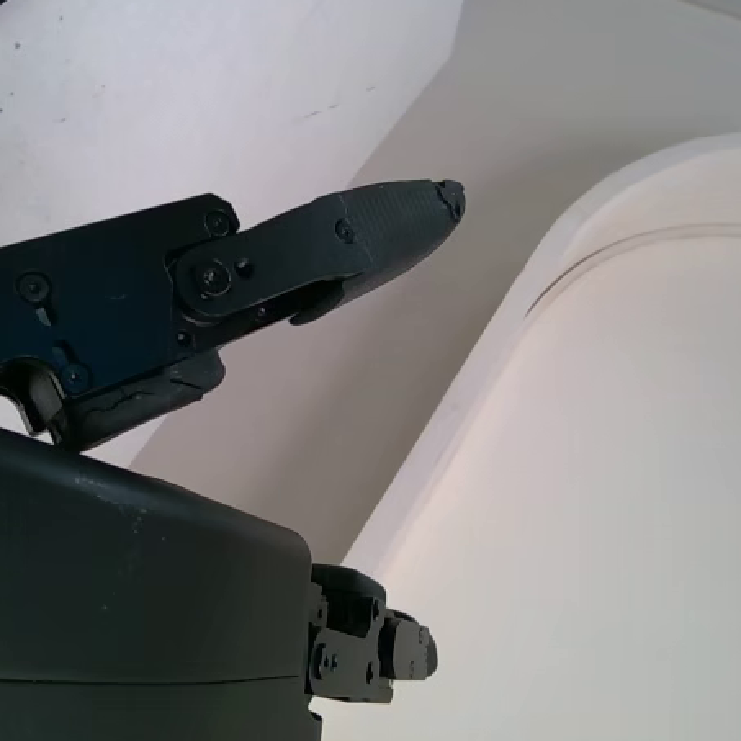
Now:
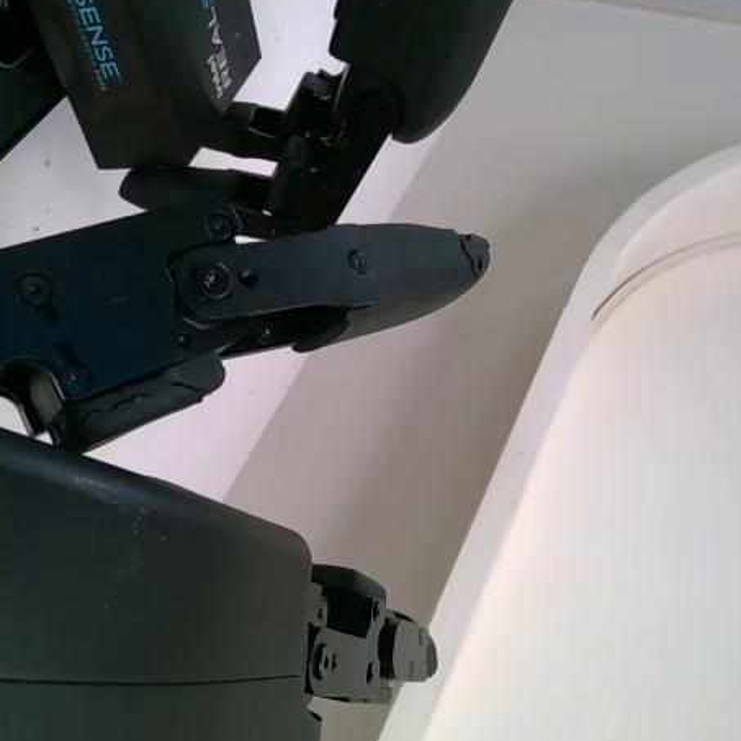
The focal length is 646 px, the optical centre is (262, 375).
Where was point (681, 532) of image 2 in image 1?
[596, 496]
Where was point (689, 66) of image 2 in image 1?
[678, 54]
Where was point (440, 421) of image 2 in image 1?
[391, 371]
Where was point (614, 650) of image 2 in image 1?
[518, 594]
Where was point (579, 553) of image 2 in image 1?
[501, 506]
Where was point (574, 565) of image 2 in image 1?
[495, 516]
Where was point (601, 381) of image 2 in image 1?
[546, 350]
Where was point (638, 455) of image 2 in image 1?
[569, 422]
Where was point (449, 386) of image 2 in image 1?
[403, 339]
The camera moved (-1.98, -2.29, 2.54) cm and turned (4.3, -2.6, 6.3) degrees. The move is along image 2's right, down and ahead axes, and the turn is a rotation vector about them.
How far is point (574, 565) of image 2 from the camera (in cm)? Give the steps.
In image 1: (495, 516)
Lens distortion: small
With the camera's turn undone = (495, 516) rotated by (-4.3, 2.6, -6.3) degrees = (551, 541)
Shift in y = 541 - 565 = -24 px
Pixels from centre = 541 - 375 = 166 px
Depth = (focal length × move down - pixels from centre × move ahead) / shift = (646 × (-2.29) - 166 × 2.54) / (-24) = (-1479.34 - 421.64) / (-24) = -1900.98 / (-24) = 79.2 cm
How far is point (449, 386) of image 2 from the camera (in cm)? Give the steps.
In image 1: (403, 339)
Lens distortion: small
With the camera's turn undone = (403, 339) rotated by (-4.3, 2.6, -6.3) degrees = (431, 370)
Shift in x = 431 - 449 = -18 px
Pixels from centre = 431 - 262 = 169 px
Depth = (focal length × move right - pixels from centre × move ahead) / shift = (646 × (-1.98) - 169 × 2.54) / (-18) = (-1279.08 - 429.26) / (-18) = -1708.34 / (-18) = 94.9 cm
